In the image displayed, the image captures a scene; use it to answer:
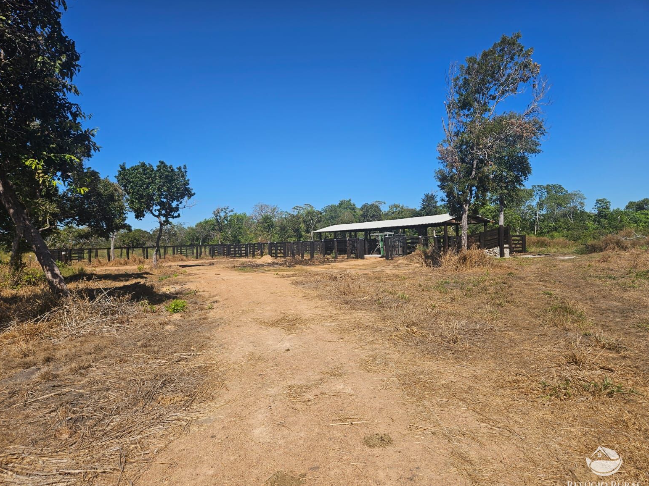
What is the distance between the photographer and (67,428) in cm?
311

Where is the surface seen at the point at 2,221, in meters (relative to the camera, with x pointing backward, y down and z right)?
(-11.35, -0.76, -11.31)

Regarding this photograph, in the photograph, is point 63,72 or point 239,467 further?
point 63,72

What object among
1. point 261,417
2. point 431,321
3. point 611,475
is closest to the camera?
point 611,475

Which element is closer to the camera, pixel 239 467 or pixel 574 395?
pixel 239 467

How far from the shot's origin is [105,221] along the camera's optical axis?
54.4ft

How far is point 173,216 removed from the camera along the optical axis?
78.8 feet

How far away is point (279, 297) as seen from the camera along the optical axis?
10514 mm

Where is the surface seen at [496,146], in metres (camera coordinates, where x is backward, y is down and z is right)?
(-21.00, -6.15, 10.92)

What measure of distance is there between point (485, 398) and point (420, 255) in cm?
2024

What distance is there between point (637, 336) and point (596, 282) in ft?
21.1

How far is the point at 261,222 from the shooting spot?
2229 inches

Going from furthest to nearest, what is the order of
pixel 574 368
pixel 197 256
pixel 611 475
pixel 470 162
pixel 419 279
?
pixel 197 256
pixel 470 162
pixel 419 279
pixel 574 368
pixel 611 475

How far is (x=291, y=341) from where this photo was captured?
6009 mm

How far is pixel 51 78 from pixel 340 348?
7.89m

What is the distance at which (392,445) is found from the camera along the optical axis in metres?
2.89

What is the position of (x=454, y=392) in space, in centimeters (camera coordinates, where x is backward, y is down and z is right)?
(-381, 173, 151)

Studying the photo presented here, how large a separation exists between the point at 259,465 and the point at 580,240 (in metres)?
40.1

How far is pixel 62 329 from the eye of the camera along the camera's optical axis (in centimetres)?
626

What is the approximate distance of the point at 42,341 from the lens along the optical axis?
575 cm

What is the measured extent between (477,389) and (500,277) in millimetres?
10252

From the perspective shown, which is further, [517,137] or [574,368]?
[517,137]

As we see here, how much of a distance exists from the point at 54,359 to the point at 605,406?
720cm
